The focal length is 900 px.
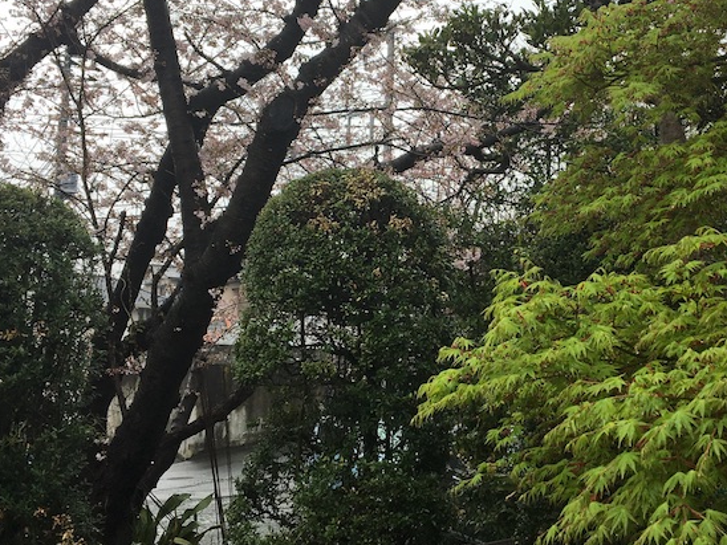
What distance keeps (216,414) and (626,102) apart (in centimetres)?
567

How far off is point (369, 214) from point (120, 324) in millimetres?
3340

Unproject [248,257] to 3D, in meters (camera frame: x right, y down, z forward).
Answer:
(-0.71, -0.10, 5.81)

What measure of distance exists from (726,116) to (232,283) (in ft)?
19.2

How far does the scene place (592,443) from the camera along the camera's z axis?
10.9 feet

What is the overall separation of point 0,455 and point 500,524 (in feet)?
9.78

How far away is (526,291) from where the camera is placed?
4.24 meters

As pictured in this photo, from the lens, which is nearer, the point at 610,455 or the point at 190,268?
the point at 610,455

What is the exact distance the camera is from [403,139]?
862cm

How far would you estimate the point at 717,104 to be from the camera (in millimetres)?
4763

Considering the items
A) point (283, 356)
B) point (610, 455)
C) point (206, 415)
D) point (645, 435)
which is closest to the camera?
point (645, 435)

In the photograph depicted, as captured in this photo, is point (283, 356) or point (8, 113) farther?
point (8, 113)

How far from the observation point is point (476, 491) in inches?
221

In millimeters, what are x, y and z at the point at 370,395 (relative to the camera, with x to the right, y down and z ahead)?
(52, 707, 5299)

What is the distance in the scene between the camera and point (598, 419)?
10.7 feet

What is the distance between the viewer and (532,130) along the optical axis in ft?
24.4

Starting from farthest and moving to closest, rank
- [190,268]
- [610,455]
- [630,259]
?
[190,268], [630,259], [610,455]

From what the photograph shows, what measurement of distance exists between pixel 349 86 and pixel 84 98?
2.50 meters

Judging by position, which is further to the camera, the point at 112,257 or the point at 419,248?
the point at 112,257

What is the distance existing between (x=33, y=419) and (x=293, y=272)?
6.20 feet

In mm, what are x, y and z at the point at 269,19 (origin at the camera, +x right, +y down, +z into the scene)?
(-949, -2603, 9277)

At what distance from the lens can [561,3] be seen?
7481mm

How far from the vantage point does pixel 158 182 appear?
8.02m
